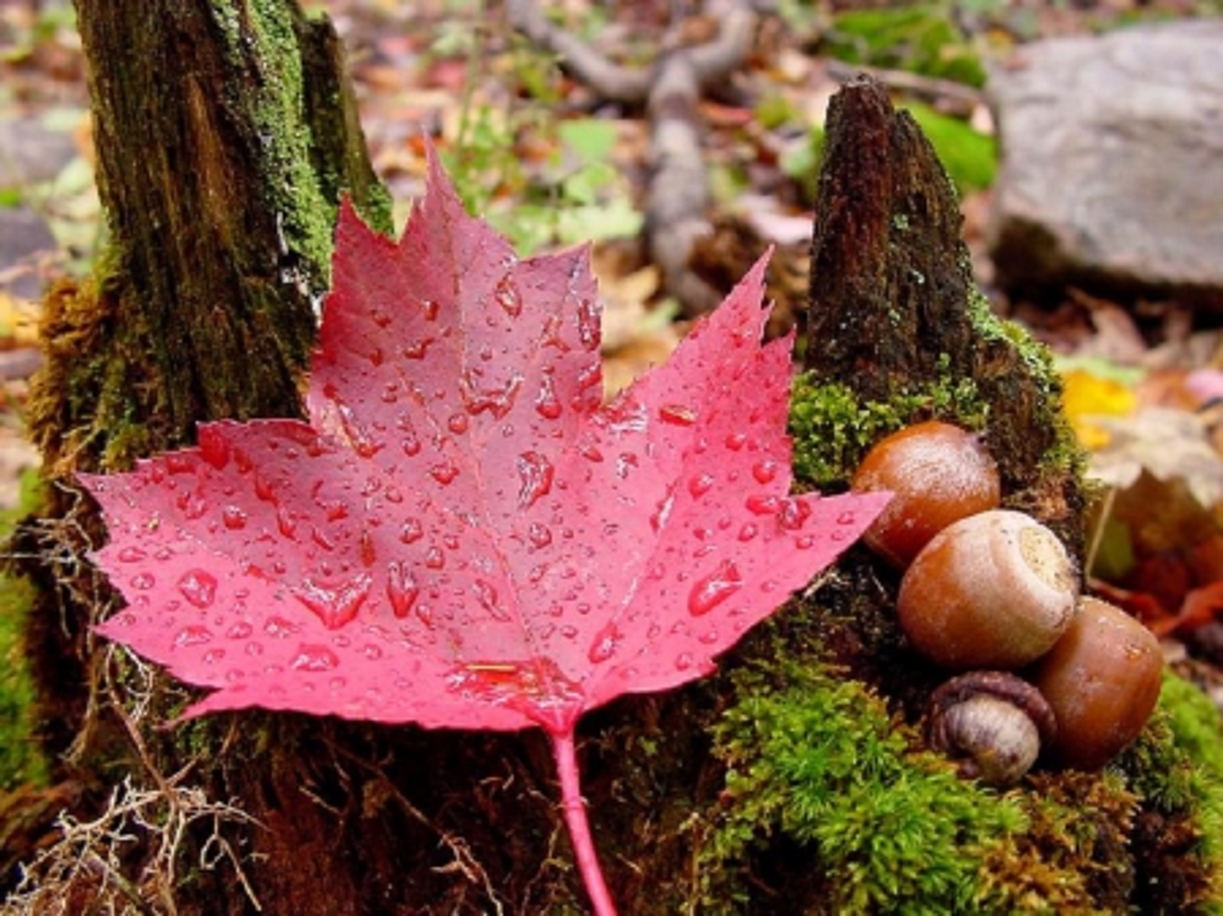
> the camera and the spot at (827, 754) less than 40 cm apart?
Yes.
> the camera and the water droplet on leaf located at (335, 599) less than 38 cm apart?
Yes.
> the camera and the red maple leaf located at (474, 504) less than 52 cm apart?
Yes.
> the camera and the acorn located at (987, 593) less than 50 cm apart?
Yes.
> the camera and the spot at (194, 85) less than 10 cm apart?
No.
> the camera and the spot at (515, 441) less than 10 cm apart?
No.
> How far away from the viewer does the spot at (914, 267) sit (cm)?
25.3 cm.
